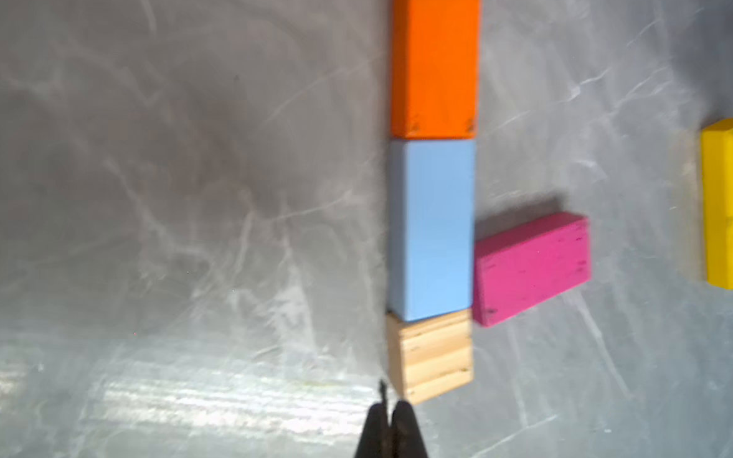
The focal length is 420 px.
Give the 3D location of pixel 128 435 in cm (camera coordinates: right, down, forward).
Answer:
(-7.1, 5.8, 13.8)

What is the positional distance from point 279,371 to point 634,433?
0.220 meters

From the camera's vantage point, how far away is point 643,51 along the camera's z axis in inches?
7.62

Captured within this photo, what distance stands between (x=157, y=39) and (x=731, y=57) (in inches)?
11.58

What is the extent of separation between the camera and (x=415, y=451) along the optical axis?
3.16 inches

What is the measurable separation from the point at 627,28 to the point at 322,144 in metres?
0.161

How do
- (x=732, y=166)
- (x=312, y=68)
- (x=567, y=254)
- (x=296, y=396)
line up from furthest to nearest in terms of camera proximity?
(x=732, y=166), (x=567, y=254), (x=296, y=396), (x=312, y=68)

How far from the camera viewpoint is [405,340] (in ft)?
0.502

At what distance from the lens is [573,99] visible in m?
0.181

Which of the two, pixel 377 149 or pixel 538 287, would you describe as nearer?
pixel 377 149

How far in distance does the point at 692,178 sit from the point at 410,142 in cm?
19.5

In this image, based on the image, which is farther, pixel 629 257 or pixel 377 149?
pixel 629 257

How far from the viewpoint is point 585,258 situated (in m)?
0.182

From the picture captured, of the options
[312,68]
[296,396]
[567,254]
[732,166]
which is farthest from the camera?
[732,166]

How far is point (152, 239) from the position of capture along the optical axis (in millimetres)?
129

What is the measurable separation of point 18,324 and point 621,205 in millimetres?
243

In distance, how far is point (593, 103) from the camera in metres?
0.187

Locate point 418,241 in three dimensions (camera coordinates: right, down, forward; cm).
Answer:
(1.9, 0.4, 14.7)

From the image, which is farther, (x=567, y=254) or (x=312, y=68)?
(x=567, y=254)

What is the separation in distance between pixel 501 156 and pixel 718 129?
5.74 inches

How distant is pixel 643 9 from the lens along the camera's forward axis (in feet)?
0.618

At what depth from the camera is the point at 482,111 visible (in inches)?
6.45

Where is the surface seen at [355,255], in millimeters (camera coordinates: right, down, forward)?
(-4, 8, 155)
